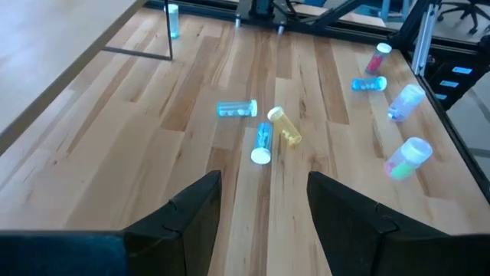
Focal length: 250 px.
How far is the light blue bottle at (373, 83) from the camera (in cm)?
48.6
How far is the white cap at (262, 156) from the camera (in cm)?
34.2
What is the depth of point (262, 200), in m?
0.315
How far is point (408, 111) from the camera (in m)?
0.424
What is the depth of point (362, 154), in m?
0.383
